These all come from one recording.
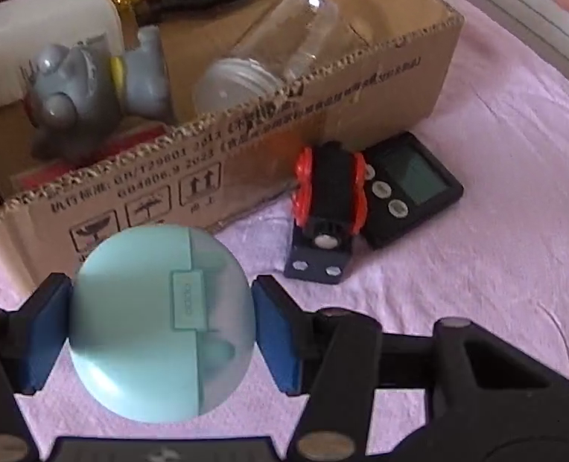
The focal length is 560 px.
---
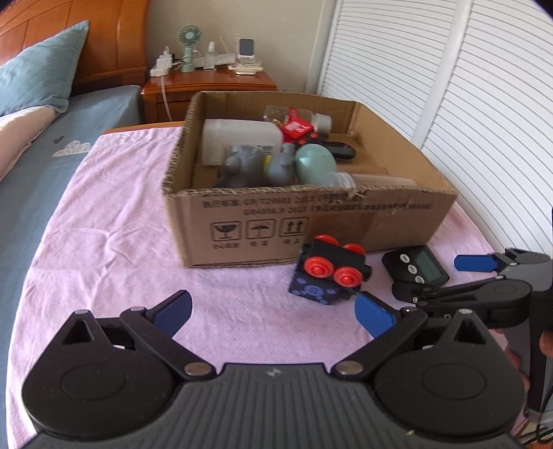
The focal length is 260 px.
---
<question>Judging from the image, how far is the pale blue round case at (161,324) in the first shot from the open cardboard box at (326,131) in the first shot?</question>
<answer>153 mm.</answer>
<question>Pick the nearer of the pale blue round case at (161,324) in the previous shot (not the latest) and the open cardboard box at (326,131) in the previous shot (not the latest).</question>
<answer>The pale blue round case.</answer>
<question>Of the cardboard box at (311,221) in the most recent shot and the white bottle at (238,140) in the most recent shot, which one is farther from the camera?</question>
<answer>The white bottle.</answer>
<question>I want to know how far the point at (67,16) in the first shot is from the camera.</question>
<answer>262 mm.</answer>
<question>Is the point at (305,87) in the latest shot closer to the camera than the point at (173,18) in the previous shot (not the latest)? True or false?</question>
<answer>False.</answer>
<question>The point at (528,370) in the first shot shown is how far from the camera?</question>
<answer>85 mm.</answer>
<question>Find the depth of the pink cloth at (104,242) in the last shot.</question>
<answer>205 mm.</answer>
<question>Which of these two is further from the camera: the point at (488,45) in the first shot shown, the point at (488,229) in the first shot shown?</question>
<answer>The point at (488,45) in the first shot shown.</answer>
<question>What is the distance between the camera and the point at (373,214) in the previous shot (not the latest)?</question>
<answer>281 mm.</answer>
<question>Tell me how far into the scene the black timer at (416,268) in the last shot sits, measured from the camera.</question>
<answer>221 mm.</answer>
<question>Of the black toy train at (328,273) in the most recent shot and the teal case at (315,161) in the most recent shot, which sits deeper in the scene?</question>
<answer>The teal case.</answer>
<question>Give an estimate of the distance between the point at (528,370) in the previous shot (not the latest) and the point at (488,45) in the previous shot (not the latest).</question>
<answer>359 mm.</answer>
